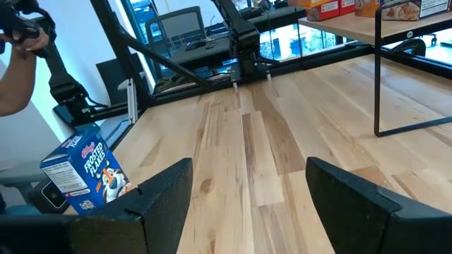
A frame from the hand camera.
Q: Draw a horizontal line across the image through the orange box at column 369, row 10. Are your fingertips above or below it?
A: below
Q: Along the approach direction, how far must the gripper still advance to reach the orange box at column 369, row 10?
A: 13.8 inches
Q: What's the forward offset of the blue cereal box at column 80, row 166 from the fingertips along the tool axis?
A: 6.0 inches
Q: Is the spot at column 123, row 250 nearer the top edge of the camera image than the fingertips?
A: no
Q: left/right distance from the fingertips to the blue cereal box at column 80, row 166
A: left 7.8 inches
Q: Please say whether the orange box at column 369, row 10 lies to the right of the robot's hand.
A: yes
